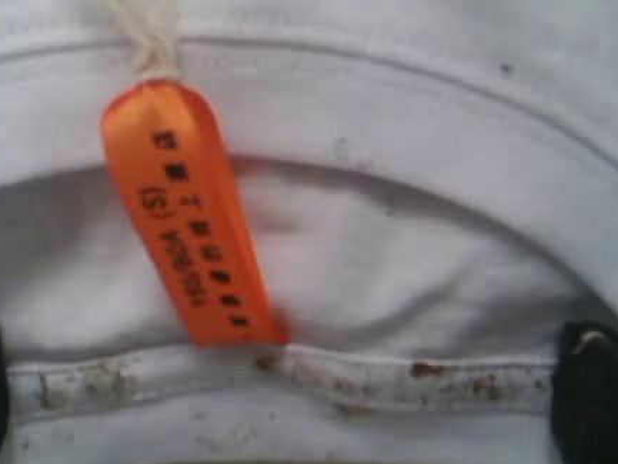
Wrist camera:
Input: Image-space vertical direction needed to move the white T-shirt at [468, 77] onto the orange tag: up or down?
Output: Down.
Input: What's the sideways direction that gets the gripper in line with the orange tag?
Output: Left.
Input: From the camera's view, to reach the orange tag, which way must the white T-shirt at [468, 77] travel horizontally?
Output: Left.
